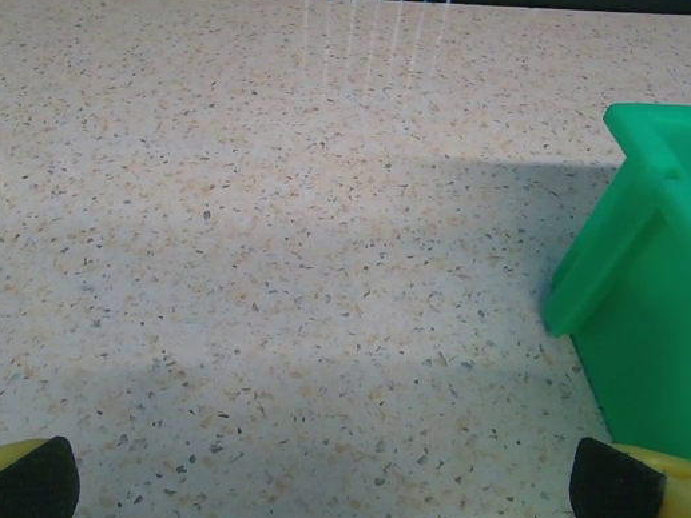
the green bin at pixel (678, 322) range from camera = 144 millimetres
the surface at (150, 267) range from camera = 211 millimetres
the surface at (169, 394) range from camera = 174 millimetres
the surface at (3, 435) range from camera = 159 millimetres
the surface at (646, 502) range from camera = 75 millimetres
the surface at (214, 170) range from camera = 256 millimetres
